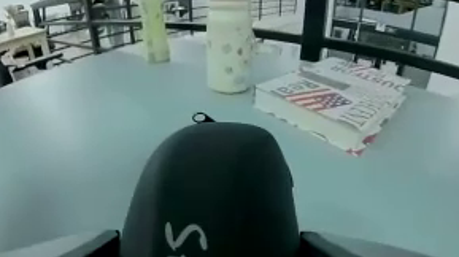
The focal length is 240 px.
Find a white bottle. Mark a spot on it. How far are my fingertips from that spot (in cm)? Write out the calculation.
Where the fingertips would meet: pixel (191, 226), depth ≈ 10.7 cm
White bottle: pixel (227, 54), depth ≈ 38.6 cm
Ahead = object depth − fingertip depth = 38.6 − 10.7 = 27.9 cm
Right of the fingertips ≈ 4.2 cm
Down from the fingertips ≈ -14.9 cm
Straight-line distance = √(ahead² + right² + down²) = √(27.9² + 4.2² + (-14.9)²) = 31.9 cm
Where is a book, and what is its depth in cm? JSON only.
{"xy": [337, 99], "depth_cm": 31.2}
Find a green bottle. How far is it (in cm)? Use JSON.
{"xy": [153, 18], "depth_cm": 55.5}
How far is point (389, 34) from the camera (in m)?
6.428
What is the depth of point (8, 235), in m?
0.179
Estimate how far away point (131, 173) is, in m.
0.259
